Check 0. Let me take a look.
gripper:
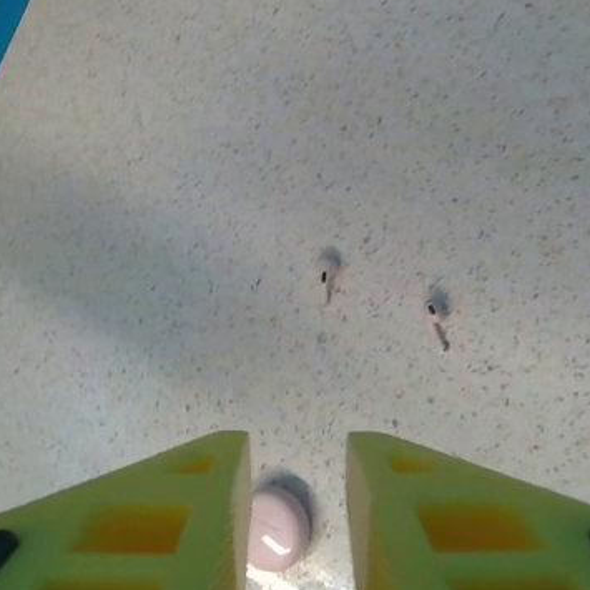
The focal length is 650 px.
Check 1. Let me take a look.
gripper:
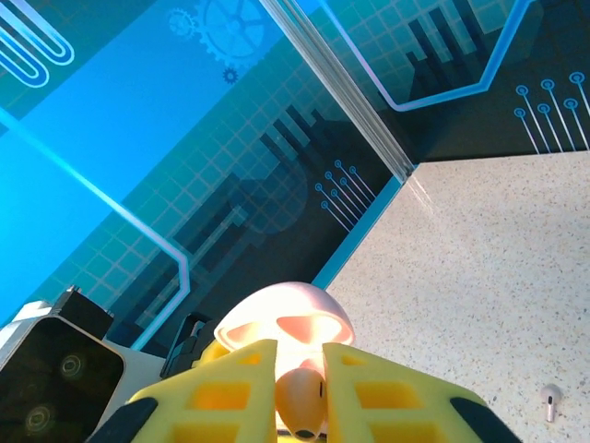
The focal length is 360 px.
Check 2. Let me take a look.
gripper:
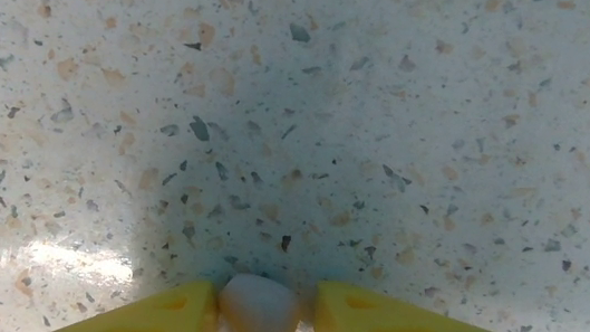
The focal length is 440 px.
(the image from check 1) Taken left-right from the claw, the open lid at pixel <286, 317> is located 0.004 metres left.
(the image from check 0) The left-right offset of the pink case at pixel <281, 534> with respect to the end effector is 0.007 metres left.
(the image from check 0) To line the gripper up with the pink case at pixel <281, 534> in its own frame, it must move 0.291 metres down.
